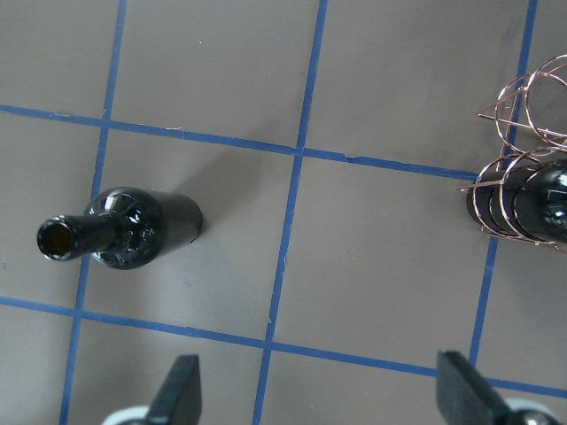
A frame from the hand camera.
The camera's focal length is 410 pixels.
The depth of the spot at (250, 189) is nineteen inches.
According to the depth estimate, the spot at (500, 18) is nineteen inches from the camera.
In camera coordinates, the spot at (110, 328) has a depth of twenty inches.
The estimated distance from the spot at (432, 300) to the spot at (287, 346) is seven inches.
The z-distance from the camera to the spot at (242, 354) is twenty inches.
